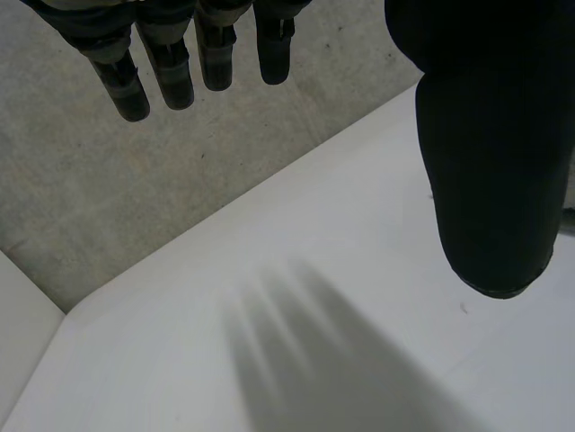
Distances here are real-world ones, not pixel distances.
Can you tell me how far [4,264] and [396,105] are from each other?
72.1cm

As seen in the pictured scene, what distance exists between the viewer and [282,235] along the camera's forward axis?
0.412 m

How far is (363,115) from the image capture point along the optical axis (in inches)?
28.16

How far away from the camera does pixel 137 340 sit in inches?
14.99

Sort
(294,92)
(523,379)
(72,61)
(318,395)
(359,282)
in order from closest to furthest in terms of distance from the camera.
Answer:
(523,379)
(318,395)
(359,282)
(72,61)
(294,92)

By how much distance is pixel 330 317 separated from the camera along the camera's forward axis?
0.823ft

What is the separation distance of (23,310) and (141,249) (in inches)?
7.62

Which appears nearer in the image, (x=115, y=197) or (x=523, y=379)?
(x=523, y=379)

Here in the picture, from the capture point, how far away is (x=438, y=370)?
0.177 m

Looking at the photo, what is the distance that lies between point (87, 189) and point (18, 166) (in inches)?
4.02

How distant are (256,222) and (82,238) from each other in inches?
13.12

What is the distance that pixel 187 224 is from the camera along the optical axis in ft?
2.160

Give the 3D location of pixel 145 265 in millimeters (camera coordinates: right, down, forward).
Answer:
(-248, 80, 610)

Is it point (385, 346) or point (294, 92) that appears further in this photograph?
point (294, 92)

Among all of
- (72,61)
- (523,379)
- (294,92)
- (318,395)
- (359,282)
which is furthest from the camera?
(294,92)

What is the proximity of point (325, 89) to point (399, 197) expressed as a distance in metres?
0.406

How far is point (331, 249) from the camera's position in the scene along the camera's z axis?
32.6 centimetres

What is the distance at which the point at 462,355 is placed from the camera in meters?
0.178

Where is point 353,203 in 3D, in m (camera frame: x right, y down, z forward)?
(0.071, -0.017, 0.387)

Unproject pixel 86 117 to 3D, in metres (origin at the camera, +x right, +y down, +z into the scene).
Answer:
(-0.327, -0.165, 0.567)

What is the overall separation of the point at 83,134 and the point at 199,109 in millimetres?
194

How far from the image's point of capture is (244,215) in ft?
1.822

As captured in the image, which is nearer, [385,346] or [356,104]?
[385,346]
